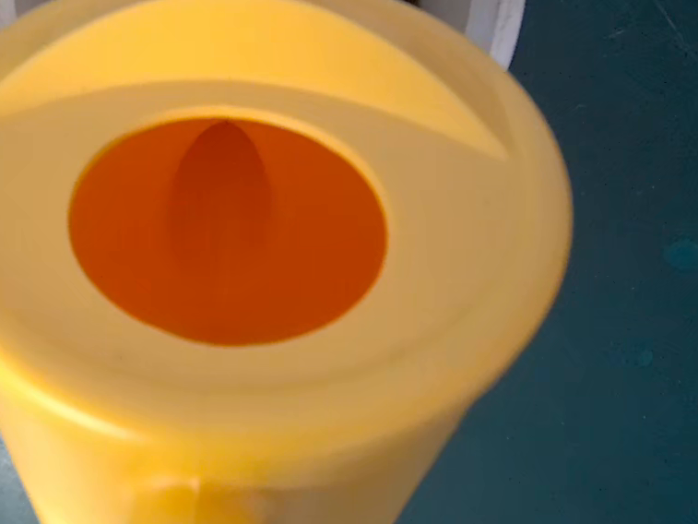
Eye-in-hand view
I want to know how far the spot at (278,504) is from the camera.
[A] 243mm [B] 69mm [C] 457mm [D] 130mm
[B] 69mm
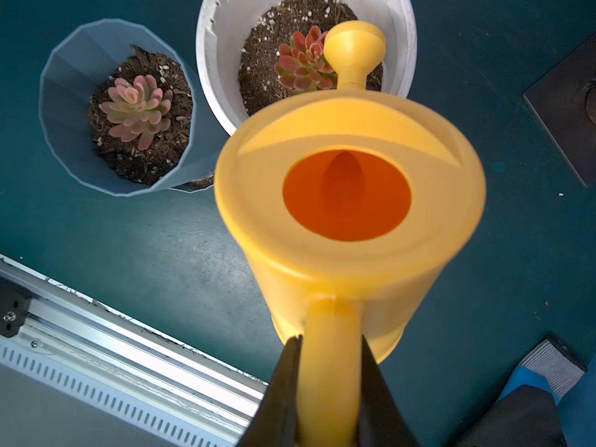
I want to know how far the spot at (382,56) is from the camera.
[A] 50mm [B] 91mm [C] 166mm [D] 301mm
[C] 166mm
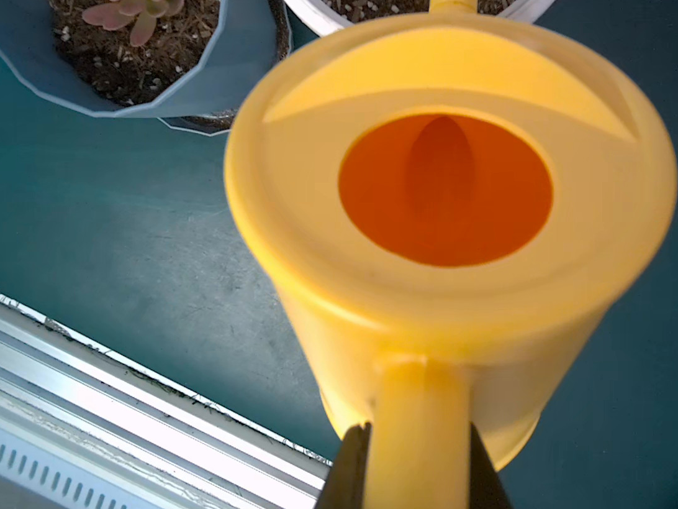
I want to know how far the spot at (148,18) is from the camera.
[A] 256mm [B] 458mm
[A] 256mm
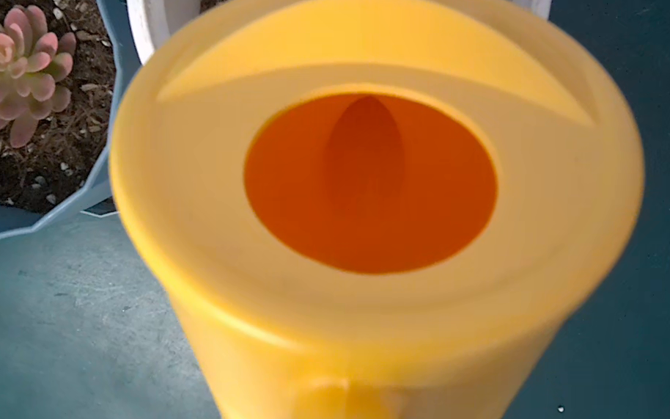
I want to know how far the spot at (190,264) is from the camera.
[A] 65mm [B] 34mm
[A] 65mm
